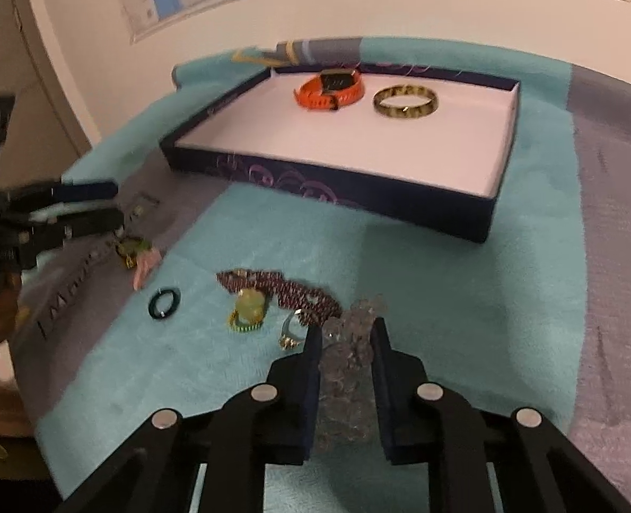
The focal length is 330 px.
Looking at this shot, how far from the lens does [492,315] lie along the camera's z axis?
0.437ft

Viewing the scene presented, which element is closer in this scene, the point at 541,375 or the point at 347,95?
the point at 541,375

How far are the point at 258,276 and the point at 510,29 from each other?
358 mm

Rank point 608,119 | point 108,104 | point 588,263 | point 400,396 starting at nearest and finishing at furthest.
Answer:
point 400,396 → point 588,263 → point 608,119 → point 108,104

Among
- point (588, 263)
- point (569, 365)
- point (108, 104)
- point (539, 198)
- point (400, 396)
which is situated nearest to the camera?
point (400, 396)

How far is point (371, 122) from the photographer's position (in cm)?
26.5

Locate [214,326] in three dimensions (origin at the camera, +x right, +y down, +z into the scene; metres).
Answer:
(-0.055, 0.038, 0.167)

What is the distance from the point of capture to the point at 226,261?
0.650 ft

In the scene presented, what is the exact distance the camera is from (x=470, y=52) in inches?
10.97

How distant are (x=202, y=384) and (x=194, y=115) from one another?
276 mm

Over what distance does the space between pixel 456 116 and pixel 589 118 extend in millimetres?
171

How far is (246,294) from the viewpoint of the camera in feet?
0.540

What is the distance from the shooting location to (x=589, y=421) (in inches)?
3.36

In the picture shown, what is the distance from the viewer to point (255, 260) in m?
0.192

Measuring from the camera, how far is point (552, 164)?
0.613ft

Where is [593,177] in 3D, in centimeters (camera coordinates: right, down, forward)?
(20.3, -5.8, 16.8)

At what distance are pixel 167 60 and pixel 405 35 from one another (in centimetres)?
55.5

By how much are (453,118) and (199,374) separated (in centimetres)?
27.2

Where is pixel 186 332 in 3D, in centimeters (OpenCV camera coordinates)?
(-7.3, 4.2, 16.9)

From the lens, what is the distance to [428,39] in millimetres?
304

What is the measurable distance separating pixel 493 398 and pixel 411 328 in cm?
5.0

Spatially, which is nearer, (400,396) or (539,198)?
(400,396)

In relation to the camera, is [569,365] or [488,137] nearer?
[569,365]
